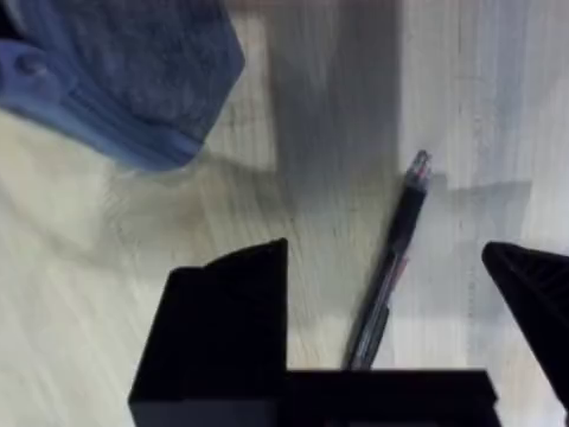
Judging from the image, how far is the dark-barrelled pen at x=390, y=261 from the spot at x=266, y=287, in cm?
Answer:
10.2cm.
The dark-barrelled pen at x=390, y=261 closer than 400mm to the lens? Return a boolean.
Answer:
True
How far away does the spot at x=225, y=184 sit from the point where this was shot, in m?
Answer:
0.208m.
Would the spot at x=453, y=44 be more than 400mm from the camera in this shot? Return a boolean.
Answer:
False
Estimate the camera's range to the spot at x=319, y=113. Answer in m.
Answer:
0.199m.
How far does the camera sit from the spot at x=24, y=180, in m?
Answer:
0.199m.
